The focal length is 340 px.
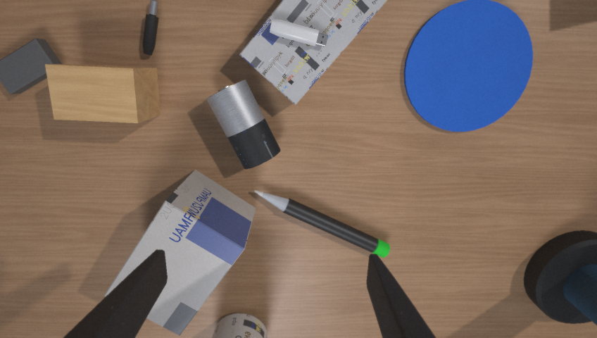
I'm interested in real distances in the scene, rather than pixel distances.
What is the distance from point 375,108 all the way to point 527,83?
124 millimetres

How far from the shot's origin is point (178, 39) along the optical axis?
0.260m

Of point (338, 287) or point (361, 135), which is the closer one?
point (361, 135)

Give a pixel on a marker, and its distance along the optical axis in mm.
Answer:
(328,224), 292 mm

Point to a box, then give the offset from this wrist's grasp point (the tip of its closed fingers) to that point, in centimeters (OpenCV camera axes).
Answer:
[192, 246], offset (-6.0, 1.2, 9.0)

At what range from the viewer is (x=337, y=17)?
0.235 m

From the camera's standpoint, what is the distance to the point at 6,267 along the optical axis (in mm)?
315

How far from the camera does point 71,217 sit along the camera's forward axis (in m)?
0.301

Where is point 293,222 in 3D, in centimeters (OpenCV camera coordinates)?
(-0.4, 4.9, 30.6)

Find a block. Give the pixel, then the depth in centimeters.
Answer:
(103, 93), 23.0 centimeters

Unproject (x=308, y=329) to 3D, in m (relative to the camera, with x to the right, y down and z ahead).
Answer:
(0.010, 0.162, 0.340)

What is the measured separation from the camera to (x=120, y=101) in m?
0.231

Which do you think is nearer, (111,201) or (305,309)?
(111,201)

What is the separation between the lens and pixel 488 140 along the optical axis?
11.25 inches

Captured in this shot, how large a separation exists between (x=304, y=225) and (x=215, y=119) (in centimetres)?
12.2

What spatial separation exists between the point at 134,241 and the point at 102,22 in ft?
0.606

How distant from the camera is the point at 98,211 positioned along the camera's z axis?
0.300m

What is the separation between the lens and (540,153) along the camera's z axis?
0.290 metres

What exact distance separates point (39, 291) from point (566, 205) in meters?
0.498

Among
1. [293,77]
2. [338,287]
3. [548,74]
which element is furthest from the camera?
[338,287]

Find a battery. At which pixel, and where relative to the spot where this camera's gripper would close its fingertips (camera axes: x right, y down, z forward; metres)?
(244, 124), offset (-0.026, -0.074, 0.106)

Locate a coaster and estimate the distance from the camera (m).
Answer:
(468, 65), 0.264 m

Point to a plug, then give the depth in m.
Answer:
[298,33], 0.230 m
